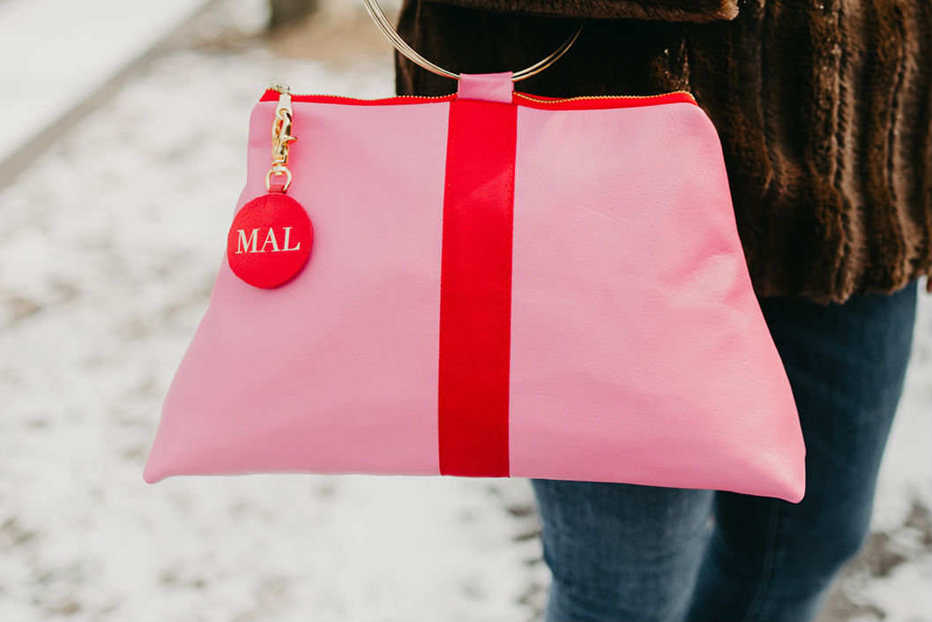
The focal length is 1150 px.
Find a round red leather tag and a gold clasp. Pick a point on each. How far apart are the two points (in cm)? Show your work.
Round red leather tag: at (270, 241), depth ≈ 59.6 cm
Gold clasp: at (280, 140), depth ≈ 61.3 cm
Gap across the image ≈ 5.5 cm
Depth gap = 61.3 - 59.6 = 1.7 cm
Distance = sqrt(gap across the image^2 + depth gap^2) = sqrt(5.5^2 + 1.7^2) = 5.8 cm
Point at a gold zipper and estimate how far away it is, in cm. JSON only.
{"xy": [519, 94], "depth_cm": 61.3}
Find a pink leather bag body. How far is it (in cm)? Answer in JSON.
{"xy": [485, 302], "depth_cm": 59.3}
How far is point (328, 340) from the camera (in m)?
0.60
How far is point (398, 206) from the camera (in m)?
0.60
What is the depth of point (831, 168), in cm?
65.9
